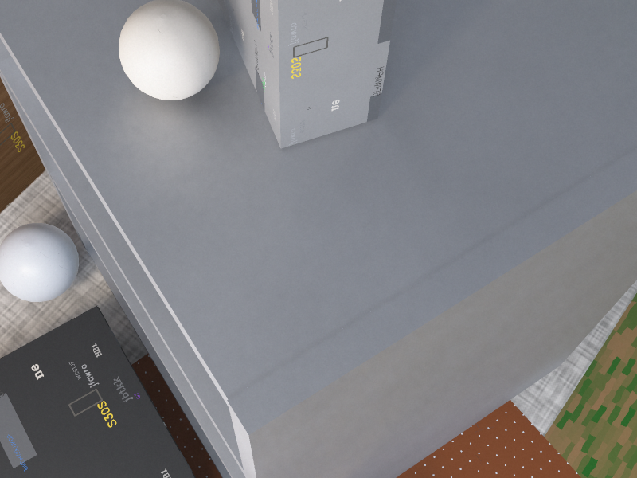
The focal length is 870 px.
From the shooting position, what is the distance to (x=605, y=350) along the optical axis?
5.359 feet

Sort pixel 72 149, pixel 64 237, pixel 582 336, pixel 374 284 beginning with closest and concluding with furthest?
pixel 374 284, pixel 72 149, pixel 582 336, pixel 64 237

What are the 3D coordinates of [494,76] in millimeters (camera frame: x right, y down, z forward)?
(75, -70, 373)

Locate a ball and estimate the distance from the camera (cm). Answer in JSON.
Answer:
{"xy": [37, 262], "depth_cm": 70.4}

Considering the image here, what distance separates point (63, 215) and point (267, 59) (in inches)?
20.46

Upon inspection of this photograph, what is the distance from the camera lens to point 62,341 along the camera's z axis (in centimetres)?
67.9

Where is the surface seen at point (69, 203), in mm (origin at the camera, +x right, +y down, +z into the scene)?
(-181, -26, 635)

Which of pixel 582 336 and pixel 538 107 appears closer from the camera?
pixel 538 107

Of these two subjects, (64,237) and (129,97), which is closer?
(129,97)

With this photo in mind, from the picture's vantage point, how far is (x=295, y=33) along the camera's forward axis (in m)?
0.29

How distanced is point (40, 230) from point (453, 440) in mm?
380

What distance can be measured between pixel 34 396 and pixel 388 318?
0.42 meters

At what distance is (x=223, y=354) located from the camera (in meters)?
0.32

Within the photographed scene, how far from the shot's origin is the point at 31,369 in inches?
26.31

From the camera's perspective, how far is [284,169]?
35.0cm

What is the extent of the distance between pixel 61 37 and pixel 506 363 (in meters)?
0.32

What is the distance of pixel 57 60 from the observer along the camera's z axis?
1.214 ft

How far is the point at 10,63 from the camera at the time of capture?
528 millimetres
